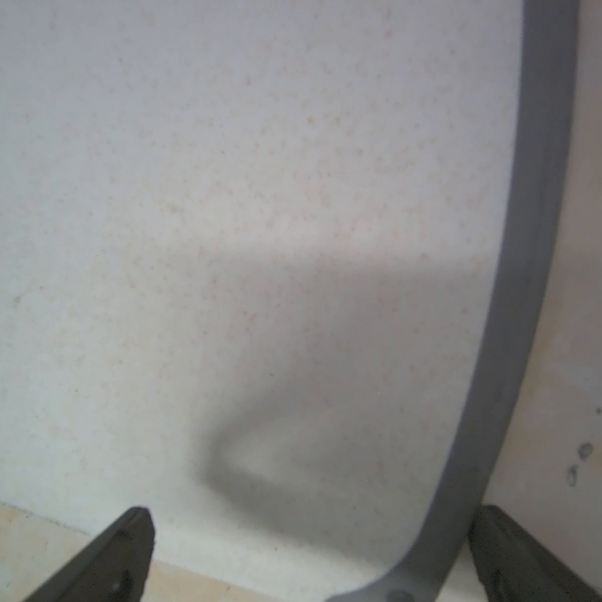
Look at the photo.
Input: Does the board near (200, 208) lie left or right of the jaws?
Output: left
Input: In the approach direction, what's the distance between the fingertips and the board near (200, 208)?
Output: 3.5 centimeters
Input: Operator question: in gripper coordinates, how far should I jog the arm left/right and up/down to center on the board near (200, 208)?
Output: left by 3.3 centimeters, up by 6.9 centimeters
